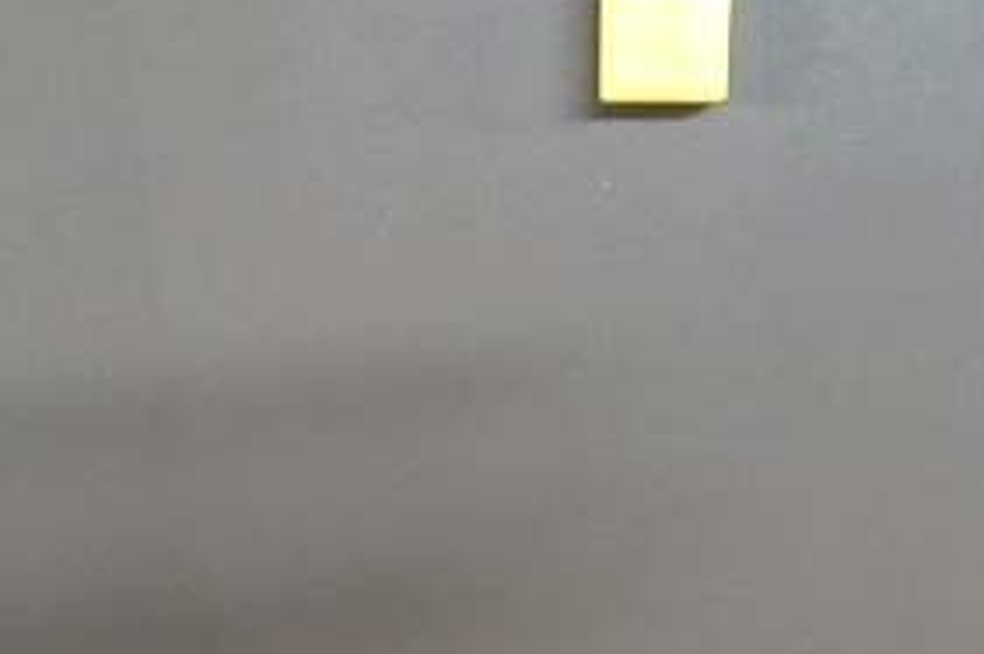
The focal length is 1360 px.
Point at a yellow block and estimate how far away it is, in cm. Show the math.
Location: (663, 15)
Endpoints: (600, 36), (730, 36)
Size in pixels = 730 − 600 = 130 px
True size ≈ 5.2 cm
Distance from the camera = focal length × true size ÷ size in pixels = 1360 × 5.2 ÷ 130 = 54.4 cm
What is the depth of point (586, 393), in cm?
61.3
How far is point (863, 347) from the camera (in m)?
0.602
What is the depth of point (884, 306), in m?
0.597
